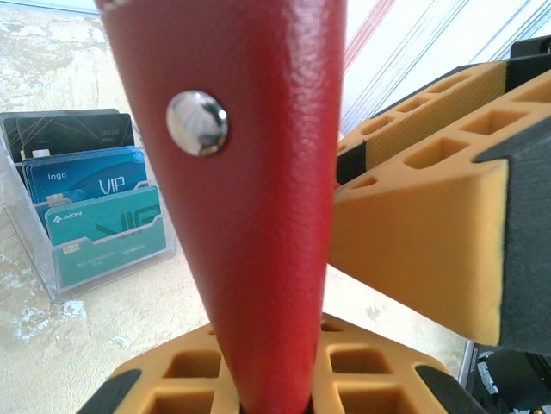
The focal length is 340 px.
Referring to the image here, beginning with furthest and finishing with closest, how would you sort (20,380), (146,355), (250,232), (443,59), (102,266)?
1. (443,59)
2. (102,266)
3. (20,380)
4. (146,355)
5. (250,232)

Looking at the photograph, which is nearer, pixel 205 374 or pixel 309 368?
pixel 309 368

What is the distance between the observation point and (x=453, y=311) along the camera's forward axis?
0.06 meters

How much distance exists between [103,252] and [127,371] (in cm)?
21.8

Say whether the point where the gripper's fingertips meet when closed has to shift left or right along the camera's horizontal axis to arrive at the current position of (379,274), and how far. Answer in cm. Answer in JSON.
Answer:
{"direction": "right", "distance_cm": 2.2}

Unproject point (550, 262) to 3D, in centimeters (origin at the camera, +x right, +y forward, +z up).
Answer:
(4.6, 5.5, -1.0)

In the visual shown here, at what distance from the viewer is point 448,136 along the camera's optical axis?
6.9 centimetres

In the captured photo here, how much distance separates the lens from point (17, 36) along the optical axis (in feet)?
1.31

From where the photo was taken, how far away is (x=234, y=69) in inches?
1.22

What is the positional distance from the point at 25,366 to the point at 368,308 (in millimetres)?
326

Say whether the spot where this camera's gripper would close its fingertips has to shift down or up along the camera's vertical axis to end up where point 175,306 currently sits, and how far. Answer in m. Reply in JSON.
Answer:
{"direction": "down", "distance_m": 0.051}

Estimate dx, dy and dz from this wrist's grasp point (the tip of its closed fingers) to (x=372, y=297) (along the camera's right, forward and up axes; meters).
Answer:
(0.122, 0.314, -0.079)

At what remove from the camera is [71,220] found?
237 millimetres

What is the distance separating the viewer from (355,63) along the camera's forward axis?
2.291ft

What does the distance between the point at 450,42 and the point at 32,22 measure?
652mm

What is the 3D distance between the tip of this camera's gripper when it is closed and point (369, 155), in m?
0.06

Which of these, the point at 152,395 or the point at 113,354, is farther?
the point at 113,354

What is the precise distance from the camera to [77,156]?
0.25 metres

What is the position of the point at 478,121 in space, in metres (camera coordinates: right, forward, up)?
(0.043, 0.069, 0.017)

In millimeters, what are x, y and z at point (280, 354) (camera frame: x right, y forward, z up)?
(1, 43, -19)

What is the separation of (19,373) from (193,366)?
0.669 ft

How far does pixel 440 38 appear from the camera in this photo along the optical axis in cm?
59.9

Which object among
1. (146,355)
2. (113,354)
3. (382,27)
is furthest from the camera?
(382,27)

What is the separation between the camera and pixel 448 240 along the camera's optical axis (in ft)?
0.19

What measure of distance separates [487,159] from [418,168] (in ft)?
0.06

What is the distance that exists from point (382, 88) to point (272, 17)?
0.72 metres

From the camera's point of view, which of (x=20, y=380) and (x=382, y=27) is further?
(x=382, y=27)
